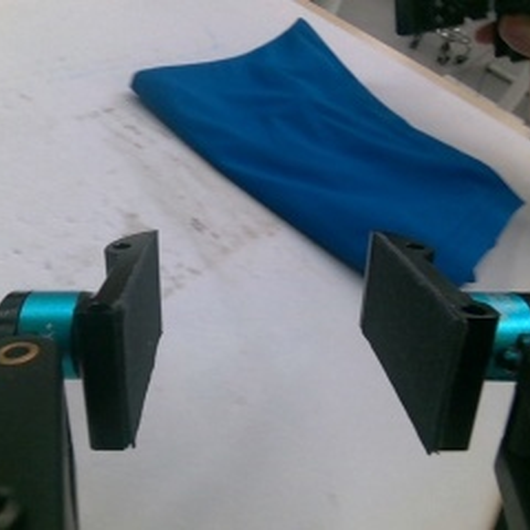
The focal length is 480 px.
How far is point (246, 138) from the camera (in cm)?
29.5
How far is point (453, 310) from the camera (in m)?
0.078
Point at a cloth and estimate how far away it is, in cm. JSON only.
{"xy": [270, 109], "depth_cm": 33.0}
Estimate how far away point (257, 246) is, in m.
0.236
